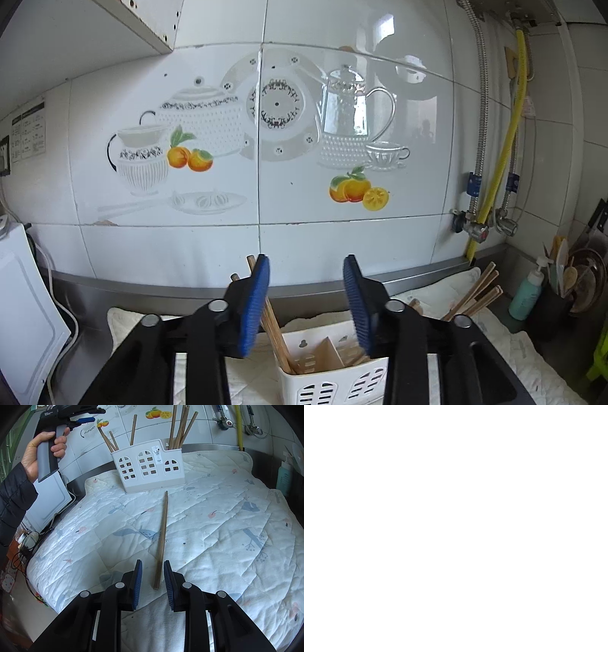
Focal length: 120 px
Could you estimate how far the quilted mat seen at (218,526) is from the camera in cm? A rough figure will do. Just the number.
Answer:
16
How far is the quilted mat seen at (218,526) from the single loose chopstick seen at (161,542) in cm? A rough figure will do. Just the number.
Answer:
9
I'm wondering how far point (131,538) is from point (103,523). [cm] A rough figure will do. Just the number.
Answer:
11
Need to know how much deeper point (131,538) is than point (159,552). [cm] A rough figure will do. Just the number.
Answer:
4
Between point (251,545) and point (169,518), how far is it in cm? A rough figure will do. Just the number.
Answer:
14
Tell me which of the single loose chopstick seen at (161,542) and point (209,468) sits nearer to the lens.
Answer:
single loose chopstick seen at (161,542)
In terms of distance from the camera, does point (251,545) exceed point (169,518)?
Answer:
no
What's the distance to point (111,527) from the camera position in cm? A rough figure will do. Just the number.
Answer:
23
